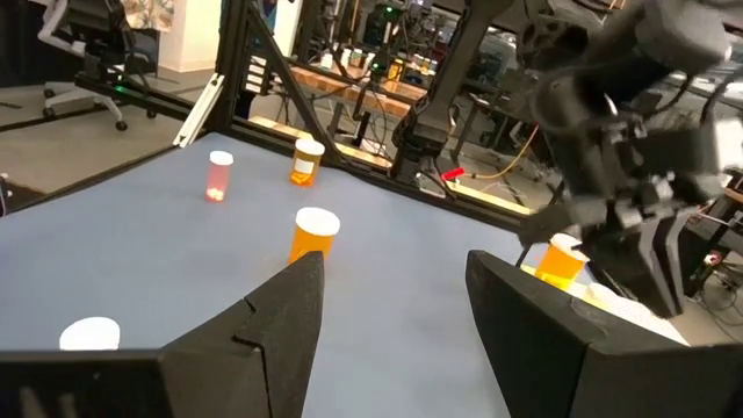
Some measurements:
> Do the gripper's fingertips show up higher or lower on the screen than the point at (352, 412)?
higher
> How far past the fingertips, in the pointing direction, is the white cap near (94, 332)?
7.3cm
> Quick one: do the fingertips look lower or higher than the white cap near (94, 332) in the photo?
higher
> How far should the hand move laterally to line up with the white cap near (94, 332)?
16.2cm to the left
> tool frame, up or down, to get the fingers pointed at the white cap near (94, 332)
down
